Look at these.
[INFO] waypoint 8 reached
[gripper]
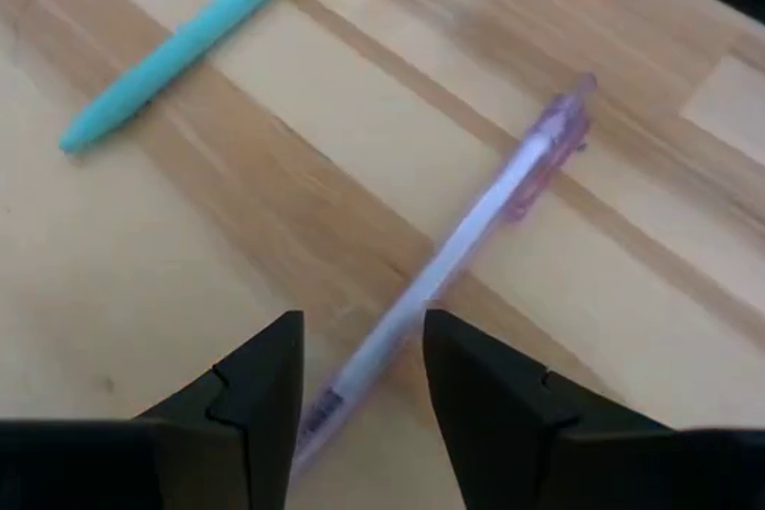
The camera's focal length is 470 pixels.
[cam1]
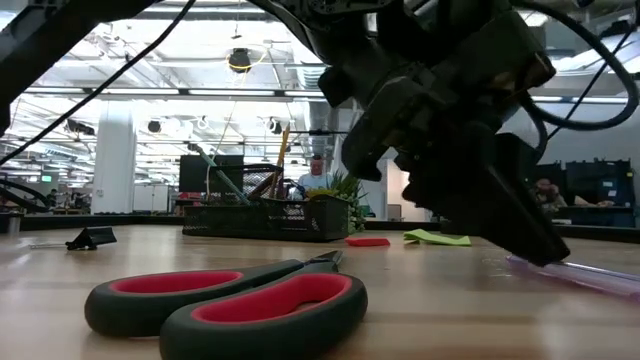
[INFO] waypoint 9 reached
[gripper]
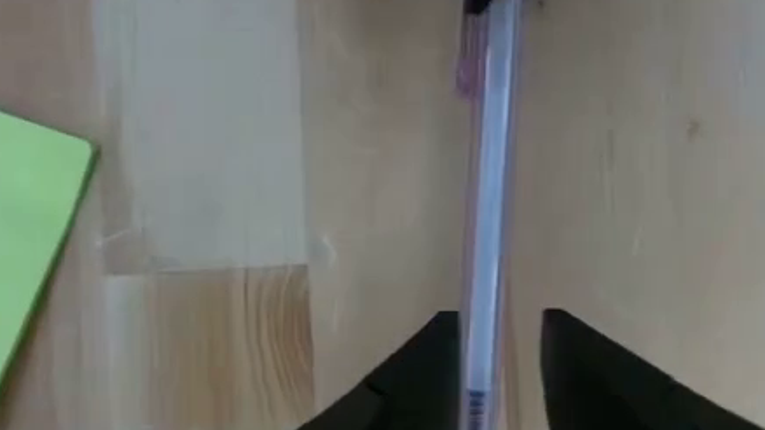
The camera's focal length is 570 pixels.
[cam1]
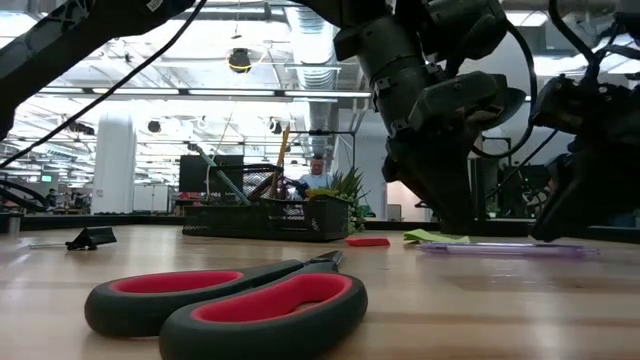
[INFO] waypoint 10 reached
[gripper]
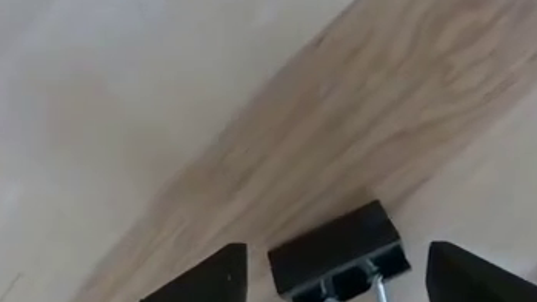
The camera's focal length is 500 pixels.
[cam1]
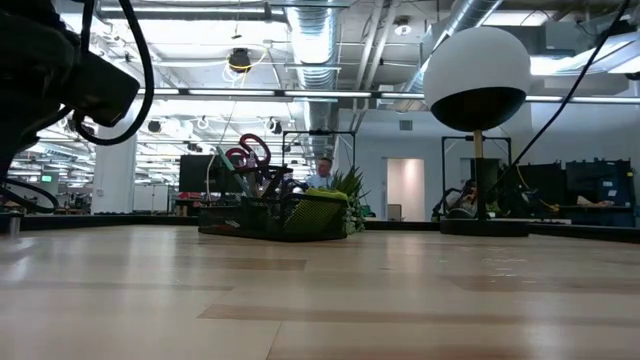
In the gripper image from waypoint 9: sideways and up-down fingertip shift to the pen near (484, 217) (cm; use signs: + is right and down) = +0, -2
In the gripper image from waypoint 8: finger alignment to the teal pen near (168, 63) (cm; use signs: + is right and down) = -5, -6
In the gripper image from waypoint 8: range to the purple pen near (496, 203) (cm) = 12
